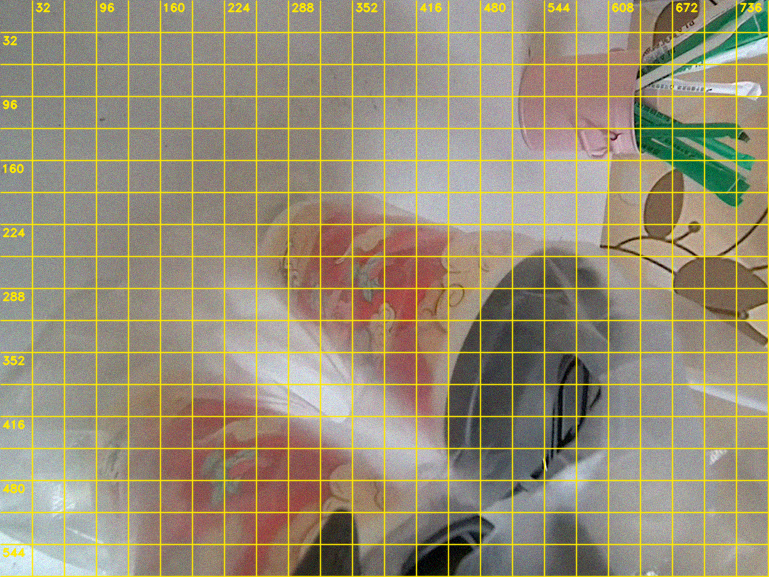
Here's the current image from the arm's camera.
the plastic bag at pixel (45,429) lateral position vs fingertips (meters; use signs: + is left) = 0.16
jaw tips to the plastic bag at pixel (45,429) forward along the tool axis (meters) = 0.08
